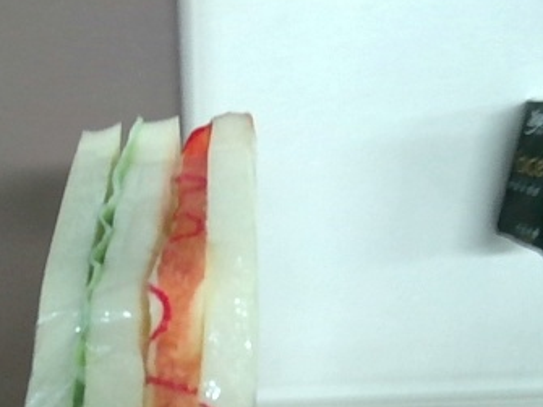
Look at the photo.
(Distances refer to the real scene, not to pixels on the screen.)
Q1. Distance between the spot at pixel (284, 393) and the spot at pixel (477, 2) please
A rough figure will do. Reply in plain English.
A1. Best guess: 24 centimetres.

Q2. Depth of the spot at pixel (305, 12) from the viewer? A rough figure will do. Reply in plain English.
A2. The spot at pixel (305, 12) sits about 33 centimetres away.

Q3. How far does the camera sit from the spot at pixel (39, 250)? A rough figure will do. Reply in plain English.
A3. Looks like 34 centimetres.

